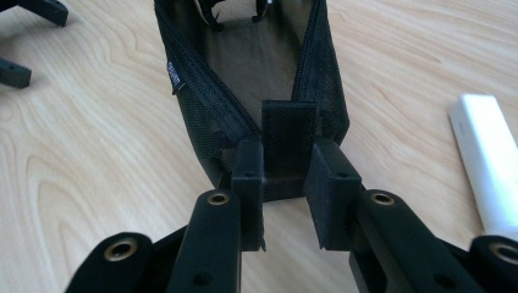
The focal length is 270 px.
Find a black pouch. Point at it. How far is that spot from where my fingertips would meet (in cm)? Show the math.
Where the fingertips would meet: pixel (279, 161), depth ≈ 11.2 cm
Black pouch: pixel (252, 68), depth ≈ 21.8 cm
Forward = object depth − fingertip depth = 21.8 − 11.2 = 10.6 cm
Right of the fingertips ≈ -1.4 cm
Down from the fingertips ≈ -7.0 cm
Distance = √(forward² + right² + down²) = √(10.6² + (-1.4)² + (-7.0)²) = 12.8 cm
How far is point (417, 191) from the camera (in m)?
0.157
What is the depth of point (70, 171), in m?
0.183
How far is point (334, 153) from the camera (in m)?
0.088
